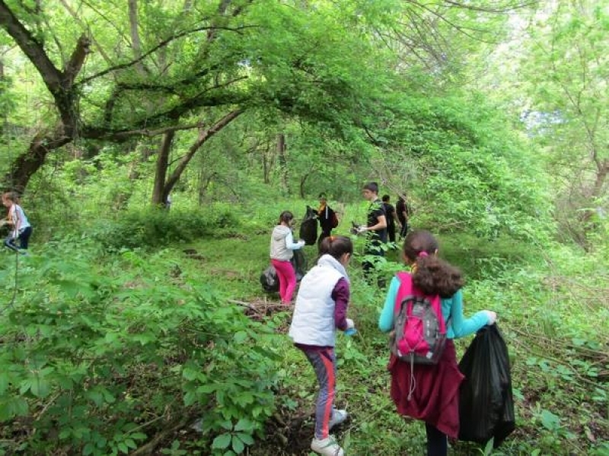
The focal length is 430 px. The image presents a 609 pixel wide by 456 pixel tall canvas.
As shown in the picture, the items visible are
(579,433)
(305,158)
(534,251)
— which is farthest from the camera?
(305,158)

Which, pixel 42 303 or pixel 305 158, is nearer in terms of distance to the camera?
pixel 42 303

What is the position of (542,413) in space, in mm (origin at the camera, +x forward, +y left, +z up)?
(3271, -1807, -1408)

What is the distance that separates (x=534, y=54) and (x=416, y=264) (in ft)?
44.7

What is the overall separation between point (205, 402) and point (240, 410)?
0.24 m

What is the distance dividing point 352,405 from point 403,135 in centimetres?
557

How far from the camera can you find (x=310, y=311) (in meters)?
3.11

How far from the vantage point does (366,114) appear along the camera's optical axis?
8320 millimetres

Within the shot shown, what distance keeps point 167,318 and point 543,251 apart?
573cm

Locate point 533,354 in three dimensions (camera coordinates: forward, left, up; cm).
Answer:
(434, -230, -128)

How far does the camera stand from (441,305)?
2.58 m

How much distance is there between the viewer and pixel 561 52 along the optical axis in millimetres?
12156

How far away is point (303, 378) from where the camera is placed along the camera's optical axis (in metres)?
4.12

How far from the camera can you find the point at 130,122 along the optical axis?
932 centimetres

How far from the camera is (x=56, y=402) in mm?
2820

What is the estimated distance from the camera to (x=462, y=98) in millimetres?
8977

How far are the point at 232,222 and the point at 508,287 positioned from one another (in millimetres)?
9290

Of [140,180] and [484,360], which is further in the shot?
[140,180]

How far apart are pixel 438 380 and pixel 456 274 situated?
2.21 feet

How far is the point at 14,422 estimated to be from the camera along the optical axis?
320 cm

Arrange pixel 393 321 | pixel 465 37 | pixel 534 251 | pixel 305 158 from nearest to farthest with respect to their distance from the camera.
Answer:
pixel 393 321 < pixel 534 251 < pixel 465 37 < pixel 305 158

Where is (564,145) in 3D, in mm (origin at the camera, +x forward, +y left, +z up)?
(14625, -8825, 2804)

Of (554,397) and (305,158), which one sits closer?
(554,397)
